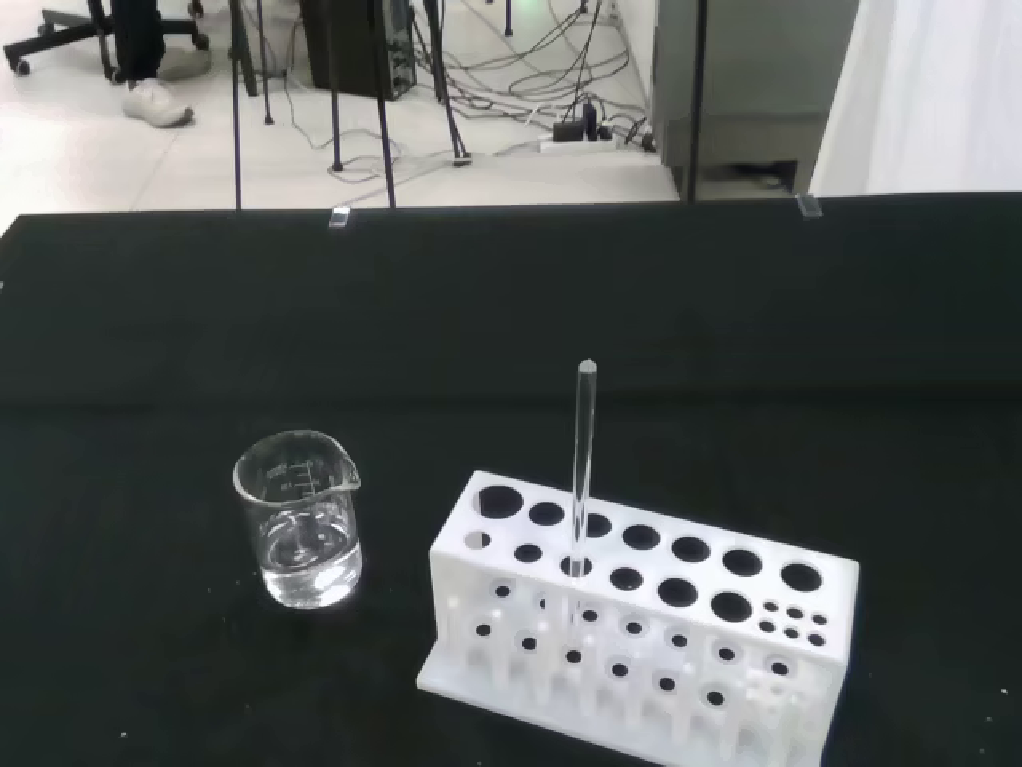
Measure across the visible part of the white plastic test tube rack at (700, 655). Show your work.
True size ~ 22.5 cm
Edge pixels: (434, 584), (840, 682)
Apparent size = sqrt((840 - 434)**2 + (682 - 584)**2) = 418 px
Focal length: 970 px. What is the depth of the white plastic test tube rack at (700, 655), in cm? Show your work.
Depth = focal length * true size / apparent size = 970 * 22.5 / 418 = 52.2 cm
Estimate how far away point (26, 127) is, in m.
3.116
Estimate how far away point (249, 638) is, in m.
0.614
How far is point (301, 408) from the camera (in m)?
0.794
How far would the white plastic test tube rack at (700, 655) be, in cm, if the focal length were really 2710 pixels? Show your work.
Depth = focal length * true size / apparent size = 2710 * 22.5 / 418 = 145.9 cm
